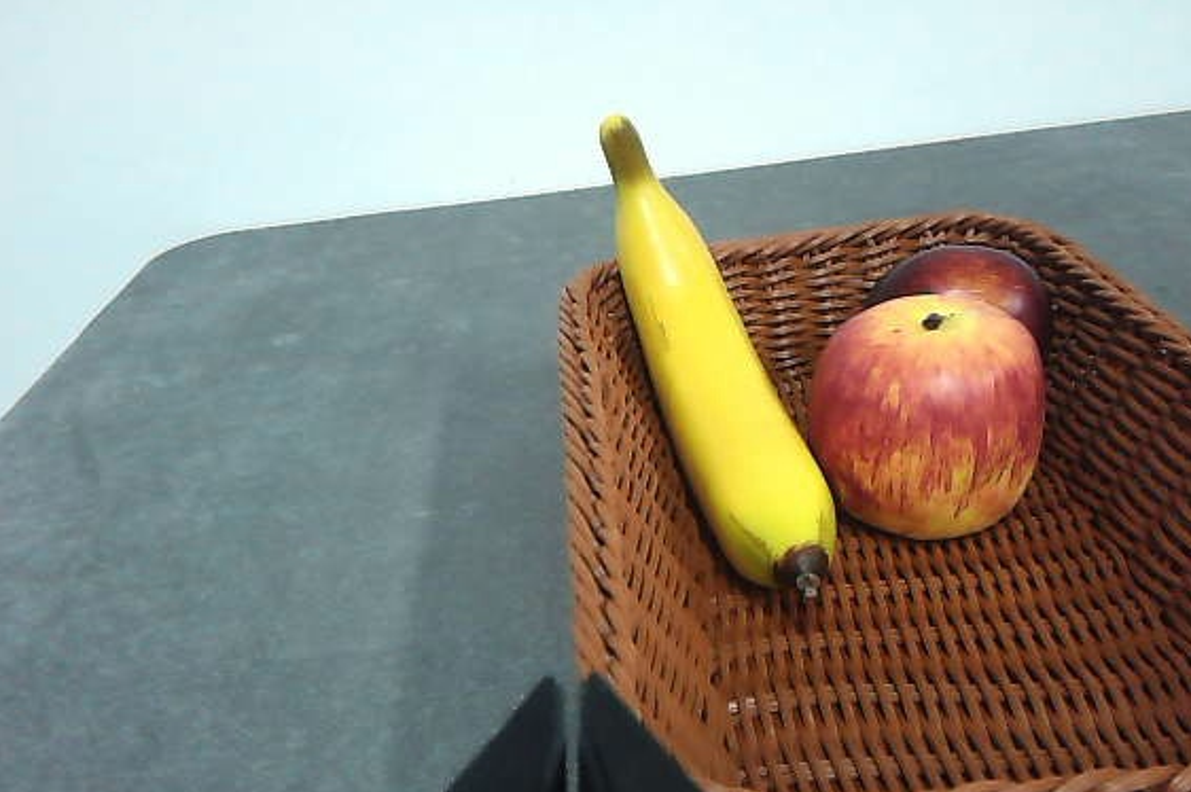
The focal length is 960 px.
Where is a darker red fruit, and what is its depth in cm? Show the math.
Pixel: (971, 276)
Edges: (896, 267), (1048, 304)
Size in pixels = sqrt((1048 - 896)**2 + (304 - 267)**2) = 156 px
Actual size ~ 5.2 cm
Distance from the camera = focal length * actual size / size in pixels = 960 * 5.2 / 156 = 32.0 cm
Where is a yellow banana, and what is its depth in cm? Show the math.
Pixel: (717, 378)
Edges: (653, 385), (749, 337)
Size in pixels = sqrt((749 - 653)**2 + (385 - 337)**2) = 107 px
Actual size ~ 3.8 cm
Distance from the camera = focal length * actual size / size in pixels = 960 * 3.8 / 107 = 34.1 cm
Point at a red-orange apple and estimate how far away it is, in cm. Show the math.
Pixel: (929, 414)
Edges: (926, 295), (926, 538)
Size in pixels = 538 - 295 = 243 px
Actual size ~ 7.6 cm
Distance from the camera = focal length * actual size / size in pixels = 960 * 7.6 / 243 = 30.0 cm
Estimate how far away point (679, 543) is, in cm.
30.1
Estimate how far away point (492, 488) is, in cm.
38.3
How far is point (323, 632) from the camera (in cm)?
32.1
